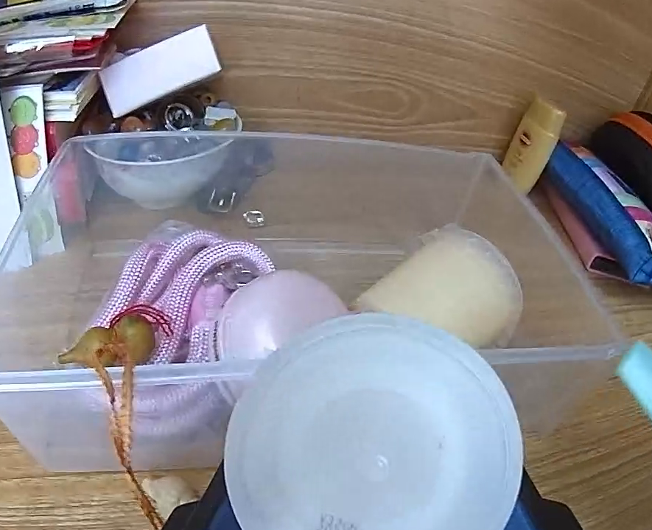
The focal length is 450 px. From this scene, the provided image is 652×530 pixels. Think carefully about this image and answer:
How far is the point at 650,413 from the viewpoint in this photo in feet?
0.404

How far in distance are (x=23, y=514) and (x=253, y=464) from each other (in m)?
0.137

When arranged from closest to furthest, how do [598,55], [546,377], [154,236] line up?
[546,377]
[154,236]
[598,55]

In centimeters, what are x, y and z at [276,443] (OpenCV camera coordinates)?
(-1.1, 3.6, 8.7)

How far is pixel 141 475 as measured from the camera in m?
0.164

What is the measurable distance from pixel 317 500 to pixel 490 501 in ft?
0.123

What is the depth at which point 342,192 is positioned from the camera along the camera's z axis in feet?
0.921

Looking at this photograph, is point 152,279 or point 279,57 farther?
point 279,57

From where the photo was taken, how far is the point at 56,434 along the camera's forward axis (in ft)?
0.433

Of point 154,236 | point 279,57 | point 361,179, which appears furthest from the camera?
point 279,57

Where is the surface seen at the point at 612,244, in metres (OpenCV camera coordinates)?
(0.228, -0.025, 0.314)

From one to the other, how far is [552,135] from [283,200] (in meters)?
0.254

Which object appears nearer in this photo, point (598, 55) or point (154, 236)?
point (154, 236)

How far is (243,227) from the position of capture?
0.297 meters

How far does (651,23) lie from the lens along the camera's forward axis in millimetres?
335

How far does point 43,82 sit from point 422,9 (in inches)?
10.96

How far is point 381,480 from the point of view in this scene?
86 millimetres

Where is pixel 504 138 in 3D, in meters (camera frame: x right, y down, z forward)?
(0.175, -0.134, 0.422)

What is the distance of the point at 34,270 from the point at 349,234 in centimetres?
19.7

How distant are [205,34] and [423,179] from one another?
0.164m

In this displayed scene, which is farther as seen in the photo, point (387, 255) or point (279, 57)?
point (279, 57)

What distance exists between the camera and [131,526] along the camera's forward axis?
0.146 meters

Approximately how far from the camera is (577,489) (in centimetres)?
18.7
